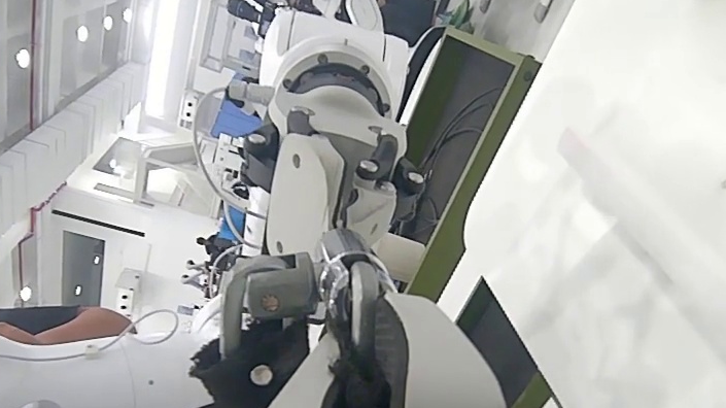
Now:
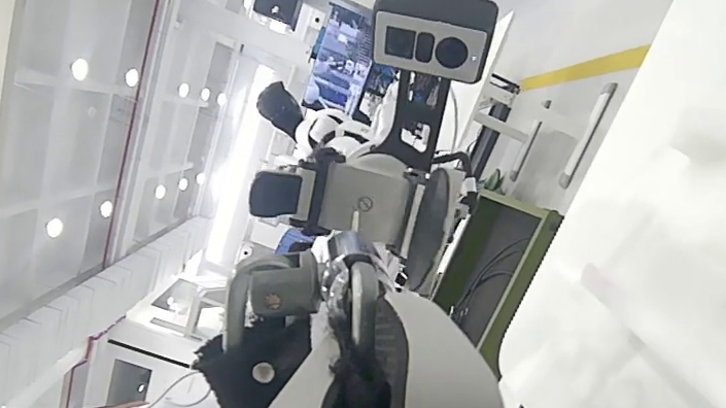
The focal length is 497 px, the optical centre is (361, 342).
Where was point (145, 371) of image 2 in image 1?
[98, 242]
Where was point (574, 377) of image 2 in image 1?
[542, 256]
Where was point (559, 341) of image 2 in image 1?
[529, 215]
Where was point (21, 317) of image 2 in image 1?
out of view
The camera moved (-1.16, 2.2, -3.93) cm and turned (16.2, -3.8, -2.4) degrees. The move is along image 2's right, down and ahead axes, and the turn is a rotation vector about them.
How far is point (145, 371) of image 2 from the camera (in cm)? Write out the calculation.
Same point in image 1: (98, 242)
Lens distortion: small
Corrected for the turn = (98, 242) rotated by (-16.2, 3.8, 2.4) degrees = (145, 375)
Shift in y = 375 - 371 = 4 px, too small to triangulate
Estimated depth ≈ 620.4 cm
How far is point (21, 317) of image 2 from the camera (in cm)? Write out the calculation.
Same point in image 1: out of view, so can't triangulate
Estimated depth ≈ 512.6 cm
